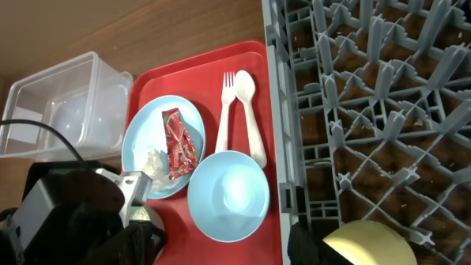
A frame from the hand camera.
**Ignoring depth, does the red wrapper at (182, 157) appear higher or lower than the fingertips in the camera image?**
Higher.

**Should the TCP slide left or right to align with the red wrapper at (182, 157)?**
Left.

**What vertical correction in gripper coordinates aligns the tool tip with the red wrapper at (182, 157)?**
Down by 127 mm.

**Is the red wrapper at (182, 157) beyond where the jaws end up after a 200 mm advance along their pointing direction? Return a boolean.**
True

